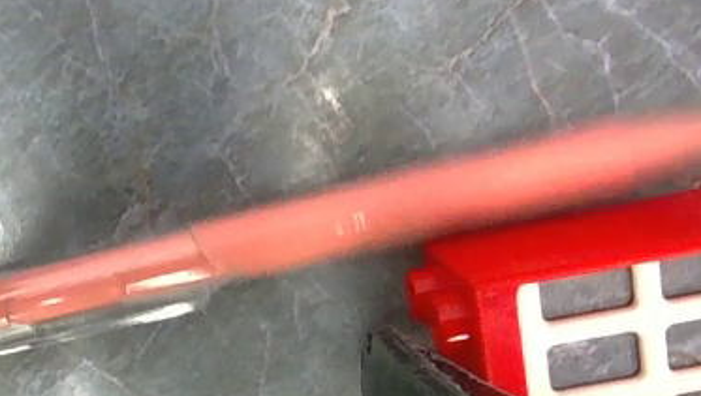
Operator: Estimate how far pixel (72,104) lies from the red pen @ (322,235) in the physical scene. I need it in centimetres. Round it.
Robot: 5
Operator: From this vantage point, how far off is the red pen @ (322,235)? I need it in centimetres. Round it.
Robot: 15
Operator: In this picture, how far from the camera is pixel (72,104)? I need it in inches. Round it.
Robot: 6
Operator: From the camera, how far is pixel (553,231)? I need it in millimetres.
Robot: 153
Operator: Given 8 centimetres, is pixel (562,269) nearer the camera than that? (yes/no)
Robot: no
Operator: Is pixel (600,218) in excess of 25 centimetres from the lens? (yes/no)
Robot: no
